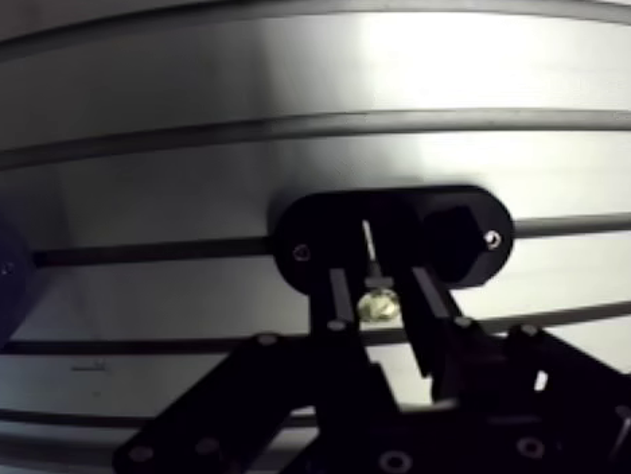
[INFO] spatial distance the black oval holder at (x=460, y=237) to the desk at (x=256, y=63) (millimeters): 105
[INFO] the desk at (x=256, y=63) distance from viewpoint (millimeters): 194
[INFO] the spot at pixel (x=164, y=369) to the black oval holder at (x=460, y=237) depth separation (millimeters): 48
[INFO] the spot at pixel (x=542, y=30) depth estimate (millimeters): 191
